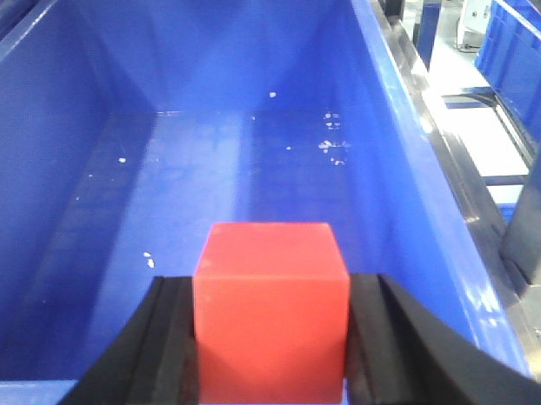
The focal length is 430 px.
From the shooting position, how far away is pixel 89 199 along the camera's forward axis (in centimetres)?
48.0

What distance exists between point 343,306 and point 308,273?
11 millimetres

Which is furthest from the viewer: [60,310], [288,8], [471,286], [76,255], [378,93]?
[288,8]

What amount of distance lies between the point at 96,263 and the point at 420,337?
39.5 centimetres

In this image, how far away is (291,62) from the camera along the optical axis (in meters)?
0.54

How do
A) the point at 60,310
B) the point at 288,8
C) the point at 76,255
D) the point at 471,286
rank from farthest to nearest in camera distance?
the point at 288,8, the point at 76,255, the point at 60,310, the point at 471,286

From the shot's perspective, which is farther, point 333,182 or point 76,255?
point 333,182

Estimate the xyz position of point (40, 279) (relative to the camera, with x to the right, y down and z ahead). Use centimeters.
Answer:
(-21.5, 7.2, 41.0)

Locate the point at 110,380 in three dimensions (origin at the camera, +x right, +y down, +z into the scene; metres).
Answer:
(-0.027, 0.030, 0.075)

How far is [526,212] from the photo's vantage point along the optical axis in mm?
356

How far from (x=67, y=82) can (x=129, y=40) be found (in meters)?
0.09

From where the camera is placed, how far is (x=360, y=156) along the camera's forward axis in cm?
41.9

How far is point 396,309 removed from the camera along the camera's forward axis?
95 millimetres

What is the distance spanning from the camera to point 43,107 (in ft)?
1.43

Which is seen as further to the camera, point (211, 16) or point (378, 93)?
point (211, 16)

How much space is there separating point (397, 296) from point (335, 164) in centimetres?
41.8

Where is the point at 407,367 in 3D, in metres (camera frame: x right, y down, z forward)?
(0.025, 0.030, 0.082)

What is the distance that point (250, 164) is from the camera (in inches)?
20.20

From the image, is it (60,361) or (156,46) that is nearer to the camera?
(60,361)

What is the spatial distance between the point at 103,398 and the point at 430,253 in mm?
202

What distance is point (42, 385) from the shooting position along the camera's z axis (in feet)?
0.60

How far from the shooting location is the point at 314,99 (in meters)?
0.58

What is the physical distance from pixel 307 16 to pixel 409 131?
28.1 centimetres
